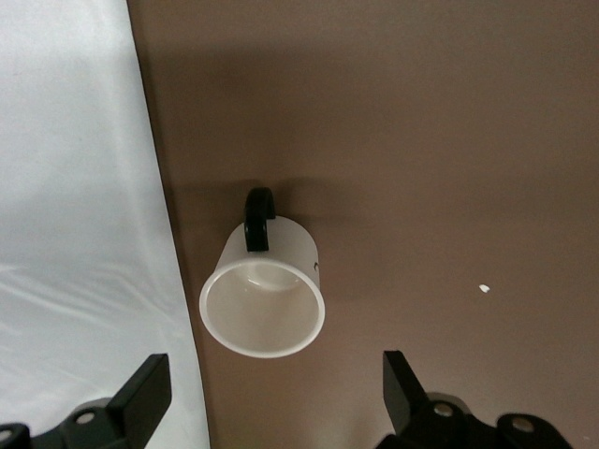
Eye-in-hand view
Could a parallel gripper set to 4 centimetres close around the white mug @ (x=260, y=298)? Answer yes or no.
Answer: no
